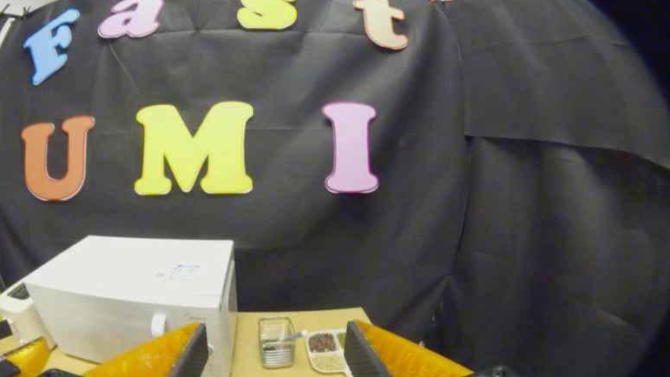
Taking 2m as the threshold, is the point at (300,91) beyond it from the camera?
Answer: No.
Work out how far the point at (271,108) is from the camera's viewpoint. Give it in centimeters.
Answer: 77.3cm.
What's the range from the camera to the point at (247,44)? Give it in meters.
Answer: 0.730m.
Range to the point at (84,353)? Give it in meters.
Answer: 0.288m.
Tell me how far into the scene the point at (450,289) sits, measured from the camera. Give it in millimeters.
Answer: 903mm.
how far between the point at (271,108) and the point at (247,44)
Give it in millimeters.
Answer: 255mm.
